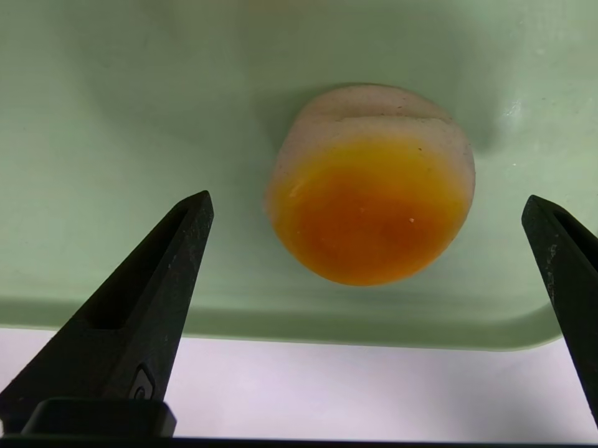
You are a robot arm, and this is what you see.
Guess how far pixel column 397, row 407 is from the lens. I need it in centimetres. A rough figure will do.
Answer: It's 23 centimetres away.
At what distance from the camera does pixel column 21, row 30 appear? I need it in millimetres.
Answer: 129 millimetres or so.
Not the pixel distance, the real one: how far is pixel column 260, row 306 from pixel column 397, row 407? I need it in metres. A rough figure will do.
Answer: approx 0.11 metres
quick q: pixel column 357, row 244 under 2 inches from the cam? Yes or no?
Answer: No
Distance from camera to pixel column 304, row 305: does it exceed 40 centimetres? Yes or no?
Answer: No
